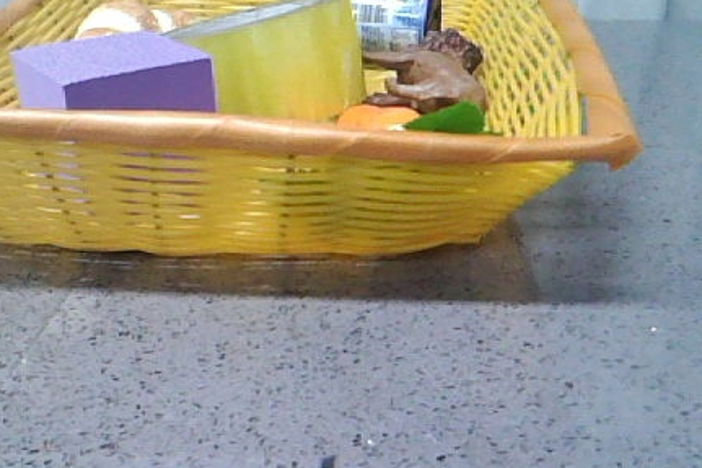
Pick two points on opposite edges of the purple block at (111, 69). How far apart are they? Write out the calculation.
Real size: about 7.9 cm
Edge pixels: (13, 67), (212, 72)
Apparent size = sqrt((212 - 13)^2 + (72 - 67)^2) = 199 px
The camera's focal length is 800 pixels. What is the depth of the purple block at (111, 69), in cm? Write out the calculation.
Distance = focal length * real size / apparent size = 800 * 7.9 / 199 = 31.8 cm
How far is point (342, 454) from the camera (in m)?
0.223
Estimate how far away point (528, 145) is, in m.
0.256
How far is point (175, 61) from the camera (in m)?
0.306
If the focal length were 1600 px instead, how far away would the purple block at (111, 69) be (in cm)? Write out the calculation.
Distance = focal length * real size / apparent size = 1600 * 7.9 / 199 = 63.5 cm
